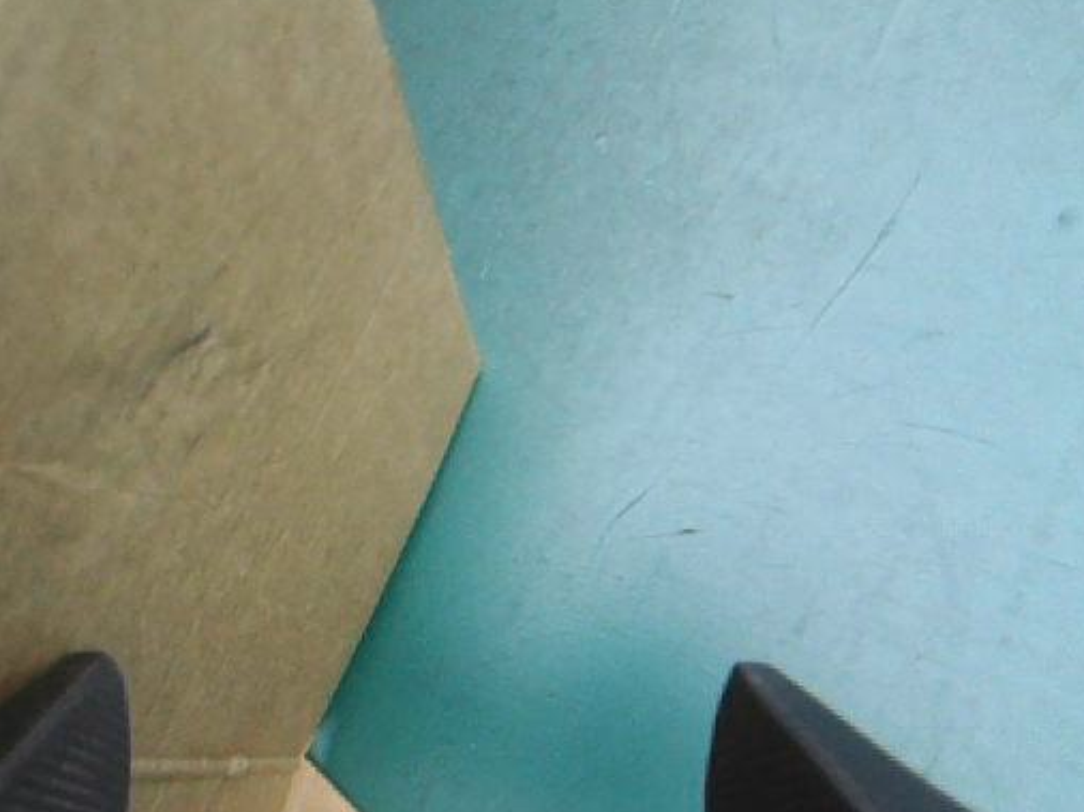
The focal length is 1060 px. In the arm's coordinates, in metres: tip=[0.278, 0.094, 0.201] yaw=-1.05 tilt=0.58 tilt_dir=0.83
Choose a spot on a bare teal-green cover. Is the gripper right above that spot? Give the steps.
Bare teal-green cover: pixel (753, 313)
Going straight down, the gripper lands at: (513, 695)
Error right in the image ~ 0.055 m
Error up in the image ~ 0.088 m
Image right, in the arm's axes = (cos(yaw), sin(yaw)) = (cos(-1.05), sin(-1.05)) = (0.498, -0.867)
Image up, in the arm's axes = (-sin(yaw), cos(yaw)) = (0.867, 0.498)
Move = error right * image right + error up * image up = 0.055 * (0.498, -0.867) + 0.088 * (0.867, 0.498) = (0.104, -0.004) m
New position = tip + move = (0.278, 0.094) + (0.104, -0.004) = (0.382, 0.090) m
Distance to move = sqrt(0.104**2 + (-0.004)**2) = 0.104 m
Lined up (within 0.02 m)? 0.104 >= 0.02, so no
